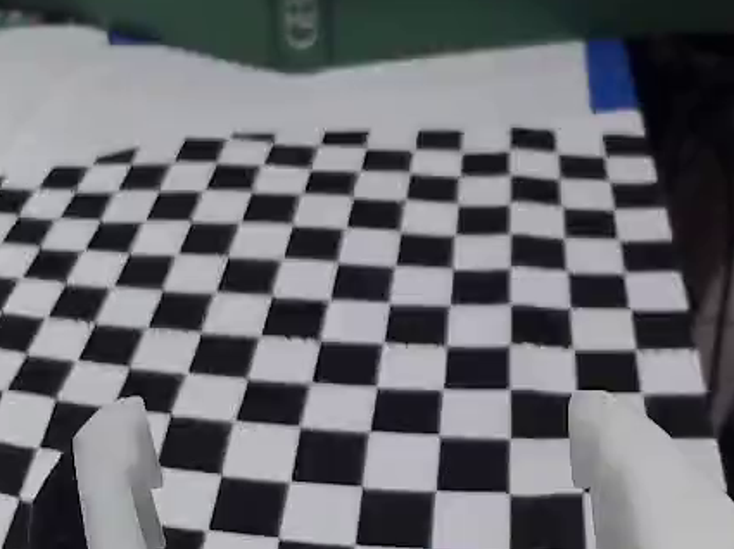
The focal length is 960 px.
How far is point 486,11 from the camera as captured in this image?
456 mm

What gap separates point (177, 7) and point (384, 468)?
0.998 feet

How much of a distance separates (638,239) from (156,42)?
0.29 m

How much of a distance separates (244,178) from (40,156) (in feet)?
0.35

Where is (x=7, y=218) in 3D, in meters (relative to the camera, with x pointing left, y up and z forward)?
(0.152, 0.022, 0.364)

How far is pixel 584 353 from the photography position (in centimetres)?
29.3

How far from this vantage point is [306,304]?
0.32 meters

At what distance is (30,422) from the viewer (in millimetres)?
274

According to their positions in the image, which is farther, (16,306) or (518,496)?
(16,306)

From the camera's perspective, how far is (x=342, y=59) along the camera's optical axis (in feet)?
1.49

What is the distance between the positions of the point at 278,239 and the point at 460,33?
0.17 m

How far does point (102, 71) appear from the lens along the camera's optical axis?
0.47 metres

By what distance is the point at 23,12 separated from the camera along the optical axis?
0.55 meters

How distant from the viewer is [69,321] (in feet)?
1.02

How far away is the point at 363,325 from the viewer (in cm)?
30.8

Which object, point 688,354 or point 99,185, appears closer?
point 688,354

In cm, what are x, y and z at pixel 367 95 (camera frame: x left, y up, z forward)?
(0.1, 8.2, 43.3)

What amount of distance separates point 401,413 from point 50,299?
0.449ft

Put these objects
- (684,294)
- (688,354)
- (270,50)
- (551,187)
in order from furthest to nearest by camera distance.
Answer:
1. (270,50)
2. (551,187)
3. (684,294)
4. (688,354)

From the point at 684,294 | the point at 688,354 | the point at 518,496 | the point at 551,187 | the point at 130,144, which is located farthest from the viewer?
the point at 130,144

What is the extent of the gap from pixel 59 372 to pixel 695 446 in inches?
7.87

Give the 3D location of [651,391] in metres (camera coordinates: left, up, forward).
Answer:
(-0.086, -0.036, 0.278)

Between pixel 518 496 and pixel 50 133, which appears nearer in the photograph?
pixel 518 496
